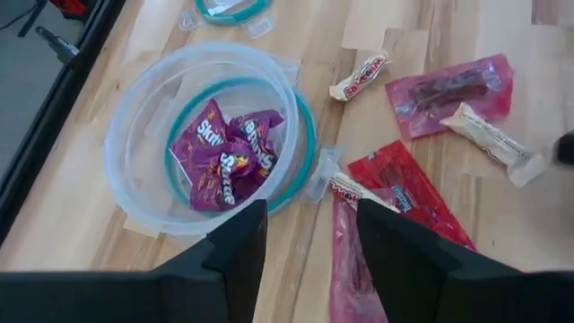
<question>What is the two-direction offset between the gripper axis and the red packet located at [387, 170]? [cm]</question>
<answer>The in-plane displacement from the gripper axis to the red packet located at [387, 170] amounts to 8.2cm right and 4.4cm down.</answer>
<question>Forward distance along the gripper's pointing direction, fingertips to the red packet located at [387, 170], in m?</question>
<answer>0.157m along the approach axis.</answer>
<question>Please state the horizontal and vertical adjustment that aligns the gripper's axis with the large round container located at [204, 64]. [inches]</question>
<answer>It's 3.5in left and 2.0in up in the gripper's frame.</answer>
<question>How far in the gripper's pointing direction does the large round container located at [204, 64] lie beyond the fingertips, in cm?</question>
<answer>The large round container located at [204, 64]: 18.7cm.</answer>
